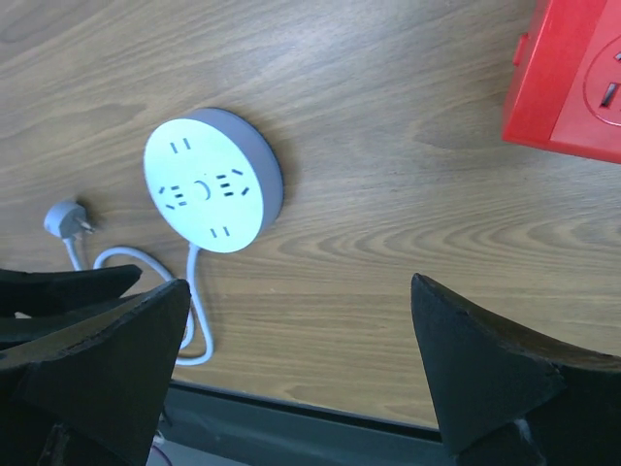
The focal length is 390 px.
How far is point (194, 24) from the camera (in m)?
0.238
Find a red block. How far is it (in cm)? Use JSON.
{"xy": [564, 99], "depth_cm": 13.1}
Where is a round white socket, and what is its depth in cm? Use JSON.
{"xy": [212, 170], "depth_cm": 25.3}
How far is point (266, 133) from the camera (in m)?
0.256
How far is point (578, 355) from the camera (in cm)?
7.3
